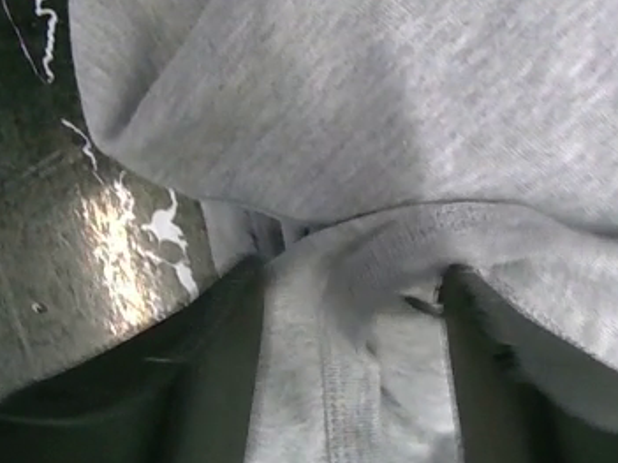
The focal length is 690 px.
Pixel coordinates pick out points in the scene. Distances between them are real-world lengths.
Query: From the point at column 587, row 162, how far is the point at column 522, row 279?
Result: 0.029 metres.
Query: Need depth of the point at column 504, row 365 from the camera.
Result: 0.091 metres.
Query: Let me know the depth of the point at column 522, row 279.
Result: 0.148 metres.
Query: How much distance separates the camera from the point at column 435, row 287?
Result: 0.150 metres.
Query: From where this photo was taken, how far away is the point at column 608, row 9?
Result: 0.128 metres.
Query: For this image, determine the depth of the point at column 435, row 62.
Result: 0.131 metres.
